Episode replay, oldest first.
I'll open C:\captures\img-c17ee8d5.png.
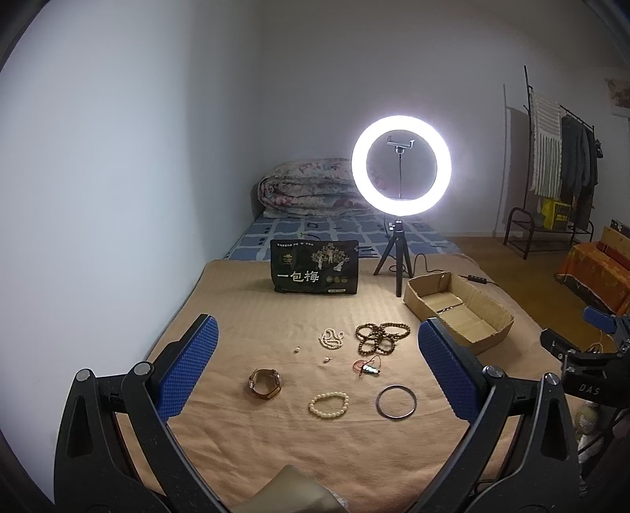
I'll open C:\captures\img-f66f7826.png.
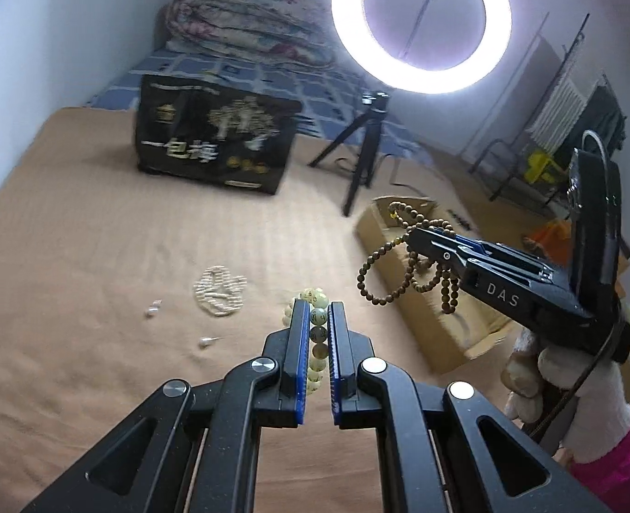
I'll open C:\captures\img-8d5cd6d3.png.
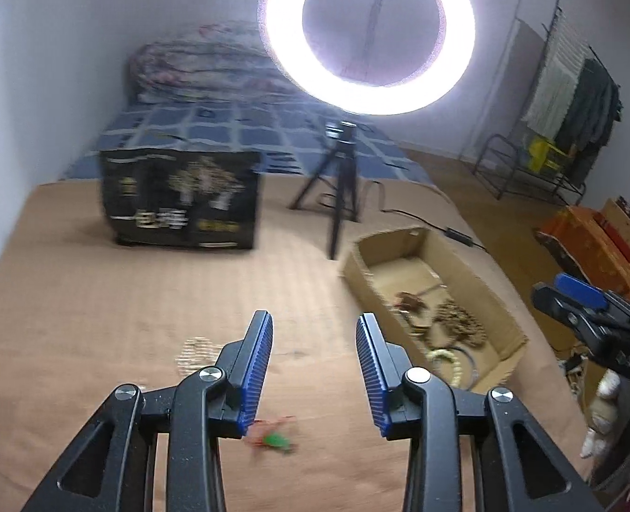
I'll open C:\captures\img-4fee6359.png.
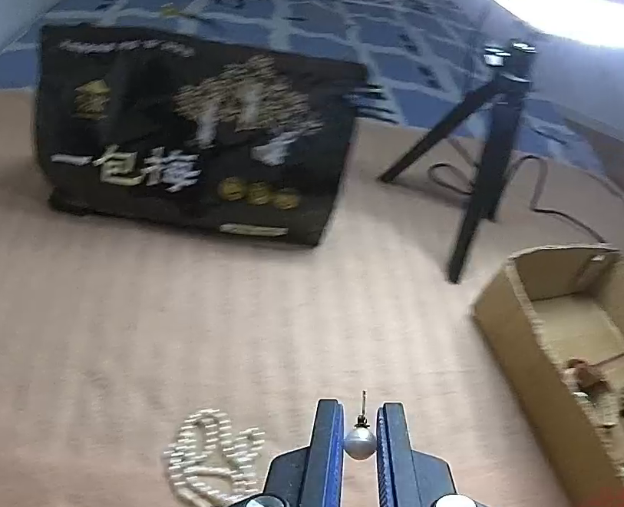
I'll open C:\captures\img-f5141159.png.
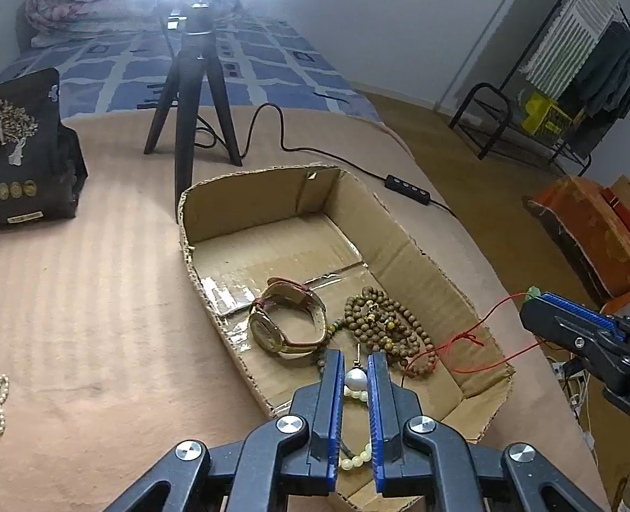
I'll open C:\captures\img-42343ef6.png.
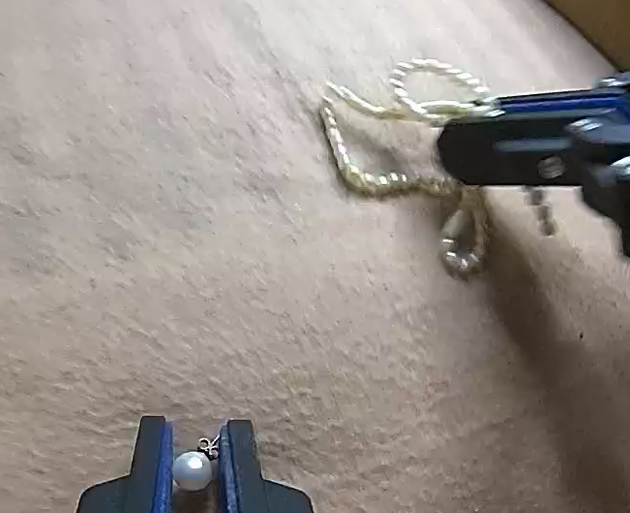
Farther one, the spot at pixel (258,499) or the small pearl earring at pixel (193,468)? small pearl earring at pixel (193,468)
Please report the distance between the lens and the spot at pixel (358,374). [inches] 5.5
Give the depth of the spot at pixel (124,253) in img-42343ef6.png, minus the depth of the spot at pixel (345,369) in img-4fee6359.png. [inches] -6.3
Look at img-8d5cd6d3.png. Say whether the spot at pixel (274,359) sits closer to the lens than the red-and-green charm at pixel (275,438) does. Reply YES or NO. NO
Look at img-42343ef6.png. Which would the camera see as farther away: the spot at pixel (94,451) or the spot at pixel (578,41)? spot at pixel (578,41)
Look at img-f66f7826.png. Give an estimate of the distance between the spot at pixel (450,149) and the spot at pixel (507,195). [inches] 23.9
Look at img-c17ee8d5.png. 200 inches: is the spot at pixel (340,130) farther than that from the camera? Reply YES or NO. NO
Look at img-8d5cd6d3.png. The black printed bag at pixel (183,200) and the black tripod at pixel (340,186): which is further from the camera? black tripod
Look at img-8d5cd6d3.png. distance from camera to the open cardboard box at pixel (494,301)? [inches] 14.2
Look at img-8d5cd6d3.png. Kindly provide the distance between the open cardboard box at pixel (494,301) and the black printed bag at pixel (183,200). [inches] 18.1
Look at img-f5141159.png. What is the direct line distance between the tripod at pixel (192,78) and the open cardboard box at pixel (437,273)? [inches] 10.8
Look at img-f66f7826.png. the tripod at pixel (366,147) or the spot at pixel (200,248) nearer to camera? spot at pixel (200,248)
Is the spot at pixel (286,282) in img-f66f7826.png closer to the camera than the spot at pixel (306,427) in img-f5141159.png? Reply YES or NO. NO
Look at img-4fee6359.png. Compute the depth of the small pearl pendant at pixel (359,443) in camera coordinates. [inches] 4.4
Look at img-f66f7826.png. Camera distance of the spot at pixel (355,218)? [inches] 18.2
